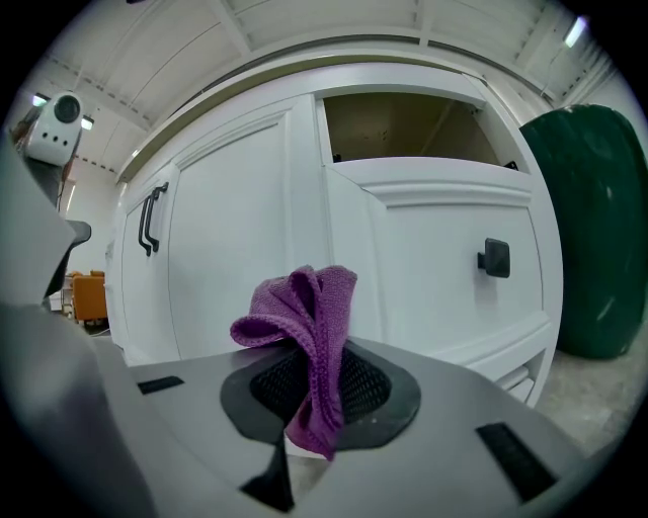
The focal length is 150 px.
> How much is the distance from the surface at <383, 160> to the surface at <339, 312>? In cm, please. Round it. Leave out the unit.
13
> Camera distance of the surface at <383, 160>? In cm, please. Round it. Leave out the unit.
12
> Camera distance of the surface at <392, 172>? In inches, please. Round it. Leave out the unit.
4
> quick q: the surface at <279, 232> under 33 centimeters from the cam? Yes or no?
Yes
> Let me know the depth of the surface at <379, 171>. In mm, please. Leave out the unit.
115
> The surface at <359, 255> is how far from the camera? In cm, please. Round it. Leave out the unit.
11
